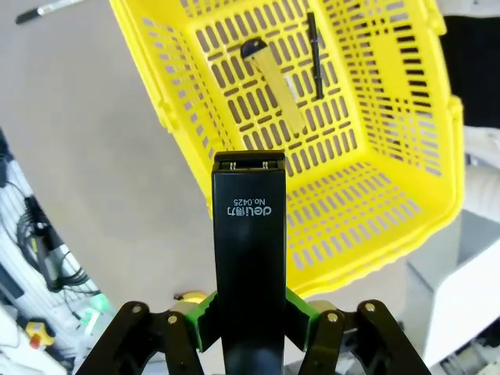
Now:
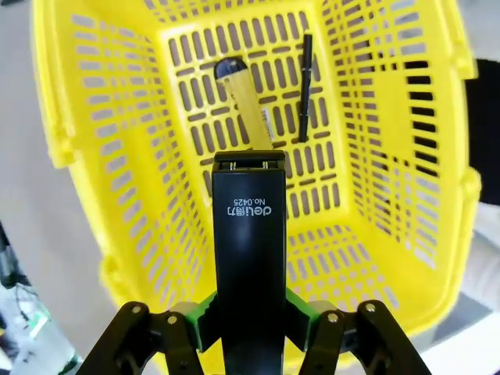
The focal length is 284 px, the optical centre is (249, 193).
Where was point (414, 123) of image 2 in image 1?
[407, 70]
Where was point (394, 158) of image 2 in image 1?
[396, 99]
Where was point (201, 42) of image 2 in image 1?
[224, 30]
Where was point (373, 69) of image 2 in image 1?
[369, 35]
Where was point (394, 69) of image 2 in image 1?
[386, 32]
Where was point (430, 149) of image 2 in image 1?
[421, 88]
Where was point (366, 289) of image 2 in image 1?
[393, 204]
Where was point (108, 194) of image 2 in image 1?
[201, 151]
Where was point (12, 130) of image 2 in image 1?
[55, 133]
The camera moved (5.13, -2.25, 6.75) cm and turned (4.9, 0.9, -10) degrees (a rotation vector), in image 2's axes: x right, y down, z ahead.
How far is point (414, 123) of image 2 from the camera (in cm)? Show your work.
Same point in image 1: (407, 70)
Lens distortion: too large to triangulate
Estimated depth ~ 19.8 cm
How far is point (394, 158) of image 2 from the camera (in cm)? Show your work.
Same point in image 1: (396, 99)
Lens distortion: too large to triangulate
Estimated depth ~ 23.6 cm
